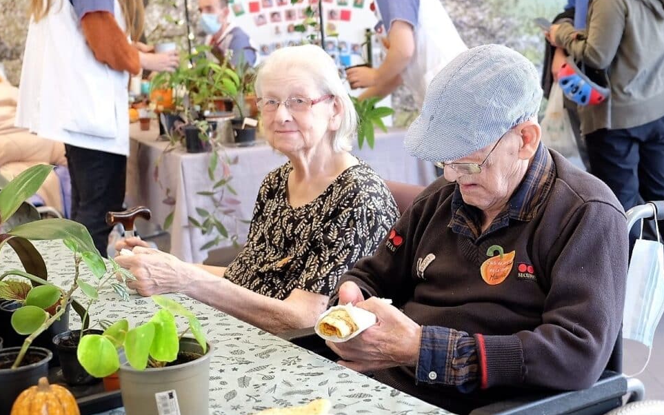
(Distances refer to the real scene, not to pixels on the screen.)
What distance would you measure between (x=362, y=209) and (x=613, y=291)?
0.71 m

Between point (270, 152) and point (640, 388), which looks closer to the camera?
point (640, 388)

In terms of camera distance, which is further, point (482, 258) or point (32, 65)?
point (32, 65)

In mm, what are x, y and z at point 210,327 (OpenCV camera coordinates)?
(-216, 213, 1485)

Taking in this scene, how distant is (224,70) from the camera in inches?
137

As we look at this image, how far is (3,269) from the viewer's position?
1905mm

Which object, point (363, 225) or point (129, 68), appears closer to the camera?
point (363, 225)

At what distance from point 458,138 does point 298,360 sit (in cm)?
47

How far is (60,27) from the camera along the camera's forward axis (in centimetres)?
317

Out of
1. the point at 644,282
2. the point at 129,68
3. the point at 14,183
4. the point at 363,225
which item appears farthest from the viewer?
the point at 129,68

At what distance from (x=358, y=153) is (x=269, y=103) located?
132 centimetres

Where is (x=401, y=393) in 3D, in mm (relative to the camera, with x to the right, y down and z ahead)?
(94, 251, 1126)

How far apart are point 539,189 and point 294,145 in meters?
0.79

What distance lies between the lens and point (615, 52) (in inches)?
139

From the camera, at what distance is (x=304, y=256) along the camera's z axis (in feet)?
6.53

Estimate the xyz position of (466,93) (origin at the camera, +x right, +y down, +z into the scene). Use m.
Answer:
(0.23, -0.19, 1.42)

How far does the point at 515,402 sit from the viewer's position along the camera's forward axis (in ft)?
3.93

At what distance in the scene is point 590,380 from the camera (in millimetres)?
1291

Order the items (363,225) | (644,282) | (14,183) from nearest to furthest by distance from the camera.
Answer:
(14,183) < (644,282) < (363,225)

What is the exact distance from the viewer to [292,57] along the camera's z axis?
6.99 ft

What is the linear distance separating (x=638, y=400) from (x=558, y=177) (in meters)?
0.40

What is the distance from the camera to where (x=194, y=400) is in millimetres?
977

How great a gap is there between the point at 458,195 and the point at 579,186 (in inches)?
9.6
